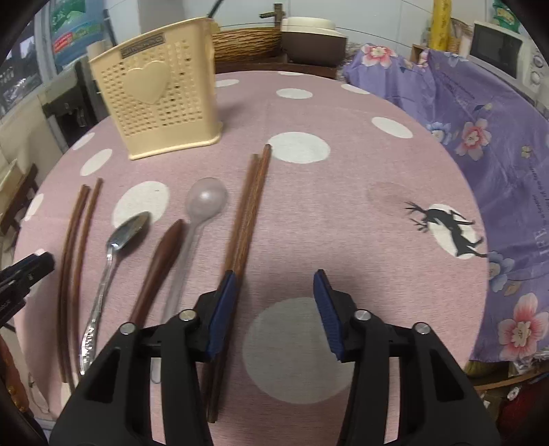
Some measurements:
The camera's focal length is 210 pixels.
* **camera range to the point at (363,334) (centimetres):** 6.4
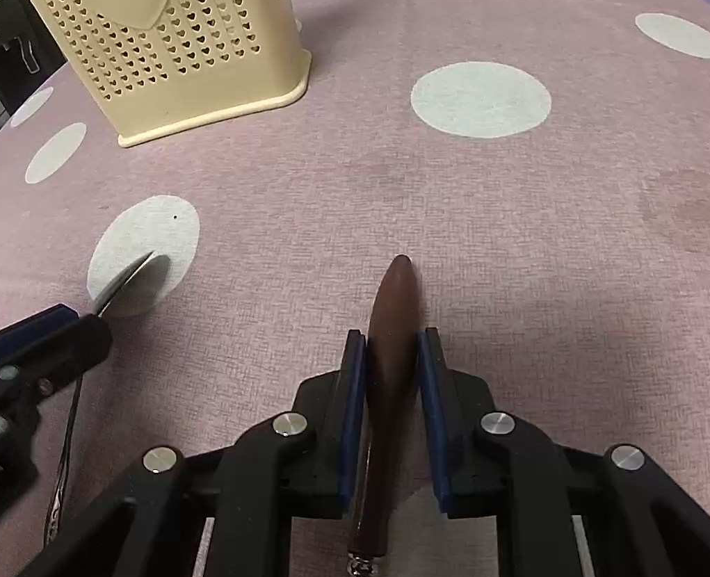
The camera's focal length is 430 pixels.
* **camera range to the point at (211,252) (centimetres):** 17.7
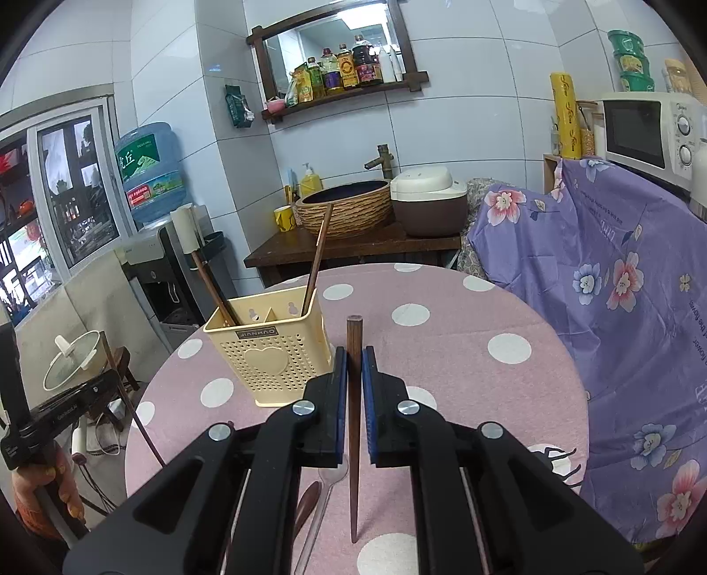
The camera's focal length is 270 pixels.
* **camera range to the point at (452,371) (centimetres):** 36.2
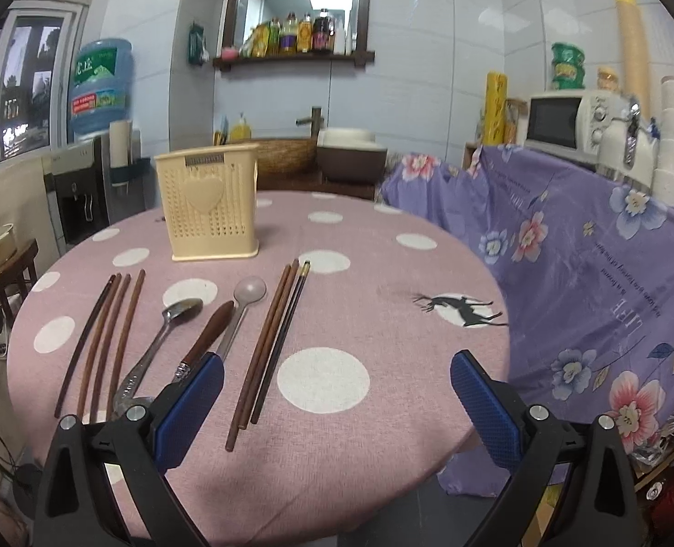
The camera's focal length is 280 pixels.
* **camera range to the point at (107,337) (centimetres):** 21.3
